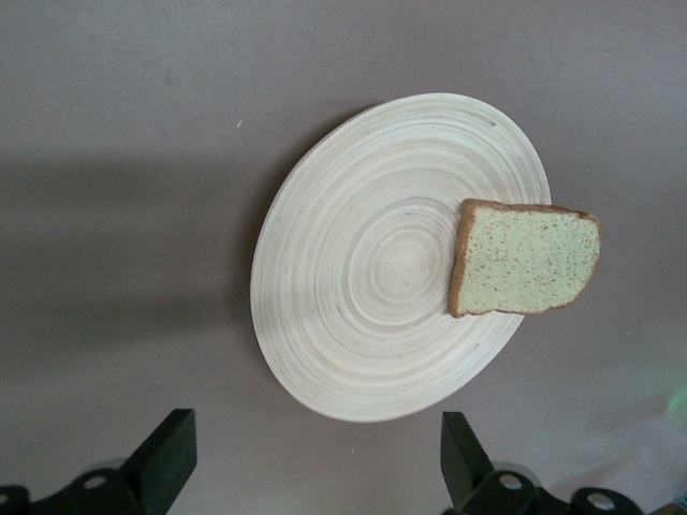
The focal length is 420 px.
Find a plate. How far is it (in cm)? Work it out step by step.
Position in the image: (365, 268)
Endpoints: (355, 421), (434, 93)
Size in the image = √((434 − 355)² + (421 − 93)²) = 337 px
True size ≈ 29.5 cm
Depth = focal length × true size / size in the image = 420 × 29.5 / 337 = 36.8 cm
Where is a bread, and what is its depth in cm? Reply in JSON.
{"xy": [526, 260], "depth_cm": 39.4}
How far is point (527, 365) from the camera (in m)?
0.54
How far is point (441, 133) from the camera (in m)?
0.33
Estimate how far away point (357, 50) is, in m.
0.31
